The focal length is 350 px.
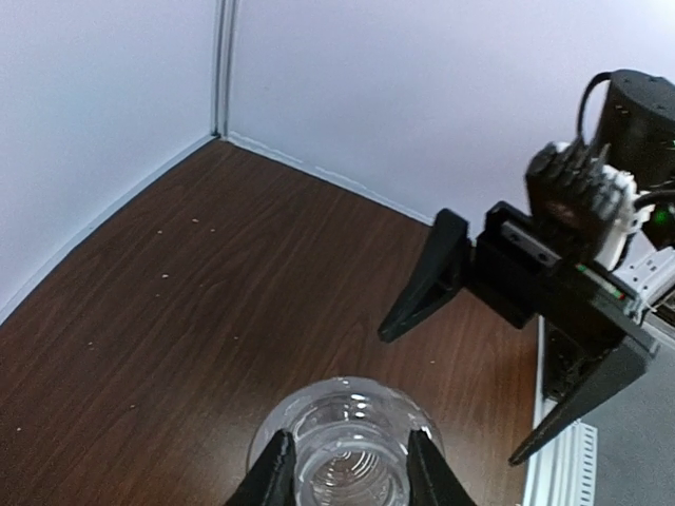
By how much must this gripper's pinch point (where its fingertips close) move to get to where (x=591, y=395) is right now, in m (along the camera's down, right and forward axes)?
(0.007, 0.109, 0.034)

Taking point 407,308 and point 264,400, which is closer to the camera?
point 407,308

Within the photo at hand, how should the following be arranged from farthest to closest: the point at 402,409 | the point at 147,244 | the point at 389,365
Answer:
the point at 147,244 > the point at 389,365 > the point at 402,409

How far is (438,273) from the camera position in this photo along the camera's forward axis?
0.187 meters

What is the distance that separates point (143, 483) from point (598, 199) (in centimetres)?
41.2

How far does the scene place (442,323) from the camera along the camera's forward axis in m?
0.491

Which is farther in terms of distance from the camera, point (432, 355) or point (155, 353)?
point (432, 355)

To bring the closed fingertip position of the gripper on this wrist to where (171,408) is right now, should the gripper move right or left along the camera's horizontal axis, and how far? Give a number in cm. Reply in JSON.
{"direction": "left", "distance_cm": 19.1}

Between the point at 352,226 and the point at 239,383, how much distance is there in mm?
316

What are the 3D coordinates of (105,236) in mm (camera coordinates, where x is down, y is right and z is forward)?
(-41, -364, 451)

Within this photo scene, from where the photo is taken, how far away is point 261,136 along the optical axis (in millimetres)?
711

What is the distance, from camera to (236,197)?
0.565 m

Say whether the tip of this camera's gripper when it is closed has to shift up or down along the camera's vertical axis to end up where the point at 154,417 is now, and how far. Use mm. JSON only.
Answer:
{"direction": "down", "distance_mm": 112}

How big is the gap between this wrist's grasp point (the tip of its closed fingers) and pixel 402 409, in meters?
0.024

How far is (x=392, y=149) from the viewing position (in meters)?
0.622

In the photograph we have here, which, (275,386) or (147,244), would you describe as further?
(147,244)

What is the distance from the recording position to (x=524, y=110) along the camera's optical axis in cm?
48.1

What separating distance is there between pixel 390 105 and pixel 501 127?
0.629 feet

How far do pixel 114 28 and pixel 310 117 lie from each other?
39.3 centimetres

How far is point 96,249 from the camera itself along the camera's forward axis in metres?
0.433

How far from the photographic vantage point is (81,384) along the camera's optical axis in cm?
31.2

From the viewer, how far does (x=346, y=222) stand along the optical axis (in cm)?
58.4

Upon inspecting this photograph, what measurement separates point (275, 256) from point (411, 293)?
34.6cm

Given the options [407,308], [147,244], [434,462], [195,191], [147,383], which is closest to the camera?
[434,462]

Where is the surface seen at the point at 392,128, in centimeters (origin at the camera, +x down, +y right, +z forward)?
(-24.1, 8.2, 59.6)

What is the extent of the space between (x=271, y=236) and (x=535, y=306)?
41.2cm

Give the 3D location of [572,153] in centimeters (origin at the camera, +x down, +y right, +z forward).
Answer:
(-3.7, 7.5, 9.9)
